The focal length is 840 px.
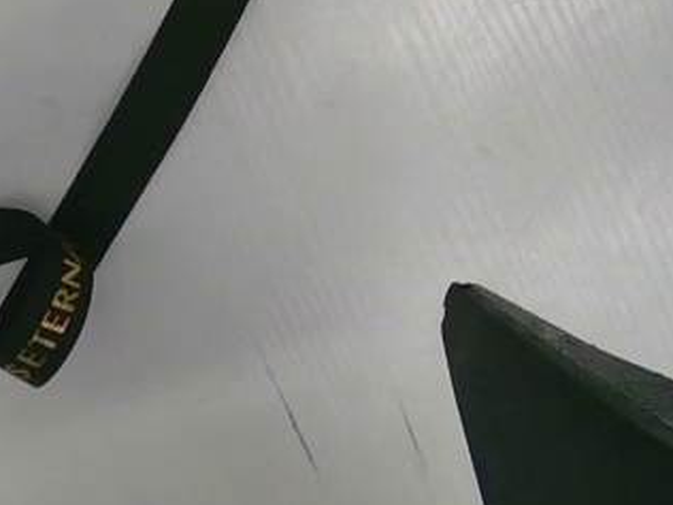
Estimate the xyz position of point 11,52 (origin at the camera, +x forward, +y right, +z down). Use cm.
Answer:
(29.2, -12.0, -7.4)

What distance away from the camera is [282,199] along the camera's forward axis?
1.016 ft

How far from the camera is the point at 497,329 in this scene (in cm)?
12.8

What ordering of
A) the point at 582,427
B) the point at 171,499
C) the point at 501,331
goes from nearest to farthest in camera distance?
the point at 582,427
the point at 501,331
the point at 171,499

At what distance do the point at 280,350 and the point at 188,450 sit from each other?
0.057 meters

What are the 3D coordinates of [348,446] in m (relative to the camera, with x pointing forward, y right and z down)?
(0.338, 0.003, 0.076)

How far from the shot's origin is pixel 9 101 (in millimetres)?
297

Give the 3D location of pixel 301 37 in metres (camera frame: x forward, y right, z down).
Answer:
(0.295, -0.013, -0.076)

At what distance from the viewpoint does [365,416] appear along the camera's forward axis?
0.334 meters

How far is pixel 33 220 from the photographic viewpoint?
30.6cm

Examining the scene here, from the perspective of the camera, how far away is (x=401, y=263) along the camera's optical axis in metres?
0.318

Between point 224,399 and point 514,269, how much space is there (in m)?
0.120

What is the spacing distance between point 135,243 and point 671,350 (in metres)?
0.202

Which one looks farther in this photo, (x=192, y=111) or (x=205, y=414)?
(x=205, y=414)

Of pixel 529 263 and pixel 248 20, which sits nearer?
pixel 248 20

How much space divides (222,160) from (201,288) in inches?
1.98

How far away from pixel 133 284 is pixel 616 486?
9.74 inches

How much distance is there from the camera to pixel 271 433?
33.5 centimetres

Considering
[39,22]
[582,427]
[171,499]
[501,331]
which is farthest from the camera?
[171,499]

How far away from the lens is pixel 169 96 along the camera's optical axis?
29.7 centimetres

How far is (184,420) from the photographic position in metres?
0.333

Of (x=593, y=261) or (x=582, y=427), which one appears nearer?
(x=582, y=427)

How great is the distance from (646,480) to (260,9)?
237 millimetres
